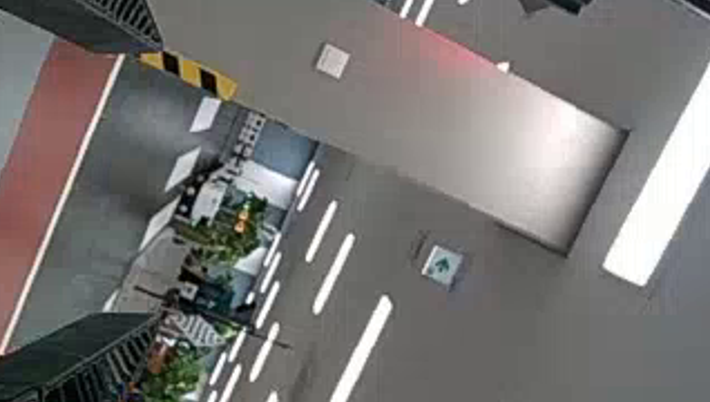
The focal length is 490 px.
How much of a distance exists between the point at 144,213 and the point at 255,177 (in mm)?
2352

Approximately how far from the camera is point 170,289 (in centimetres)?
712.0

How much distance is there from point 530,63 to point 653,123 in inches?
61.68

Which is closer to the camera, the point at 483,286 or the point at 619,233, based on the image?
the point at 619,233

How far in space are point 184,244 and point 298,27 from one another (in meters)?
5.613

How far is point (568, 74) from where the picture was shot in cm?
317.3

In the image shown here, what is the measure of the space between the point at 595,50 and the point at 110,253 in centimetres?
424.9

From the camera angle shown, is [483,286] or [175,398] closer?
[483,286]

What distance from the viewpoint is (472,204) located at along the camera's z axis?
7.865 ft

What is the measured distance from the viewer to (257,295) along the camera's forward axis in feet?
24.264

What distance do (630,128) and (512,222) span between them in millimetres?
766

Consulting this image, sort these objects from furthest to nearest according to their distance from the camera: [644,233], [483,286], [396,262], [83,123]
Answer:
1. [396,262]
2. [483,286]
3. [83,123]
4. [644,233]

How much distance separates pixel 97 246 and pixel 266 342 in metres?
4.048

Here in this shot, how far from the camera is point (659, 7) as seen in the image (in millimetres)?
2617

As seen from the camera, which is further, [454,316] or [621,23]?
[454,316]

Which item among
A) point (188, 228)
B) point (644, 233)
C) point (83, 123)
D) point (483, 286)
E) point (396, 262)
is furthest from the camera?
point (188, 228)

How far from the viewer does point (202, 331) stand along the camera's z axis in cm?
732.3

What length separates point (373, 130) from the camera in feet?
7.450

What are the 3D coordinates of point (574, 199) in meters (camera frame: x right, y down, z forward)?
(1.108, -0.008, 2.482)

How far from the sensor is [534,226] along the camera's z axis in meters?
2.467

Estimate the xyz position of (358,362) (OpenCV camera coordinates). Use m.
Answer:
(0.024, 1.444, 4.370)

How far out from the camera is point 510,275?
2.918m

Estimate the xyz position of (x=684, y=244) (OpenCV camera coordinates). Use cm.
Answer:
(129.1, 17.0, 194.3)
